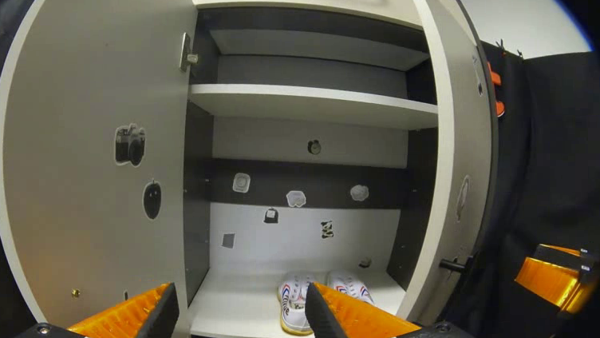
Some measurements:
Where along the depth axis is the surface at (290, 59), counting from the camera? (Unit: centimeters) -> 59.2 cm
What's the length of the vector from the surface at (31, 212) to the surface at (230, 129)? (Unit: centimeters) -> 53.3 cm
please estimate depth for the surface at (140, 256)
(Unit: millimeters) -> 187 mm
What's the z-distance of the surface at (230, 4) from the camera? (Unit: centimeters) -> 30.0 cm
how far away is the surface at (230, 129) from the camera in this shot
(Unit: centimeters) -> 58.2 cm
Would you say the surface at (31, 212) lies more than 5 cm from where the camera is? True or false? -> True
